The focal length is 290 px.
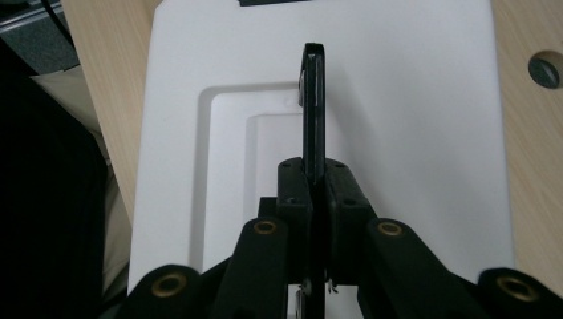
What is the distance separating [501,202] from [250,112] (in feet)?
0.338

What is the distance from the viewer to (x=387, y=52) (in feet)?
0.383

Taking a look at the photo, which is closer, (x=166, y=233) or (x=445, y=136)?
(x=445, y=136)

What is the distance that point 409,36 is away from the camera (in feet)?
0.378

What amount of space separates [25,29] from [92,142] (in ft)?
3.550

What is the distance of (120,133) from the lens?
345 mm

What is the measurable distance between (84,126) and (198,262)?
0.404 m

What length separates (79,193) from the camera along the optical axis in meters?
0.396

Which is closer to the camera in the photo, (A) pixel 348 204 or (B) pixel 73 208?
(A) pixel 348 204

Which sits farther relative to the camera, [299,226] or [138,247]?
[138,247]

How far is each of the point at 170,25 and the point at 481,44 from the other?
142 mm

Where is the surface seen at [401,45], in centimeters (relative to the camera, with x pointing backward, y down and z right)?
(-11.5, -4.6, 4.8)

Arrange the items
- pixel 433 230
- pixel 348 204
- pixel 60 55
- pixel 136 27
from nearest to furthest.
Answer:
pixel 348 204
pixel 433 230
pixel 136 27
pixel 60 55

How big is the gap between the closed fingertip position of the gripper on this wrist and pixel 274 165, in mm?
19

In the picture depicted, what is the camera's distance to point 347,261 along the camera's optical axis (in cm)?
7.3

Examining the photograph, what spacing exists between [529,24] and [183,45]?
420mm

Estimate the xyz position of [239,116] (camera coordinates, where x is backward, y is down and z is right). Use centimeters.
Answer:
(-13.5, -2.0, -1.9)

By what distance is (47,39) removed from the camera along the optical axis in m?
1.087

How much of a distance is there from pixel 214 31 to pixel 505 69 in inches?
14.31

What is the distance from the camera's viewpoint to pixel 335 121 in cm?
12.0

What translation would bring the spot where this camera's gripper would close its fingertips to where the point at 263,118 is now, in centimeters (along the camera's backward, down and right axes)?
(-1.8, -2.5, -1.7)

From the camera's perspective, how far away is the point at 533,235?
30.4 cm

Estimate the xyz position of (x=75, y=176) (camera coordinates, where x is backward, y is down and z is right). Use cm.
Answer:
(-39.7, 2.3, -28.6)

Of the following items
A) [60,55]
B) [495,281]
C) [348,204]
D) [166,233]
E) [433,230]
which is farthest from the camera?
[60,55]

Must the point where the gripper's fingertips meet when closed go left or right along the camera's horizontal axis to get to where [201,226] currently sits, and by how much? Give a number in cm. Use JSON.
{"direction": "left", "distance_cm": 4.5}

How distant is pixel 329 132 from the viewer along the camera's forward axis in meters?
0.120

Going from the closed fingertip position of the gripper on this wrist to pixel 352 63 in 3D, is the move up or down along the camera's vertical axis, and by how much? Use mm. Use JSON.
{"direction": "up", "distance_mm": 47}
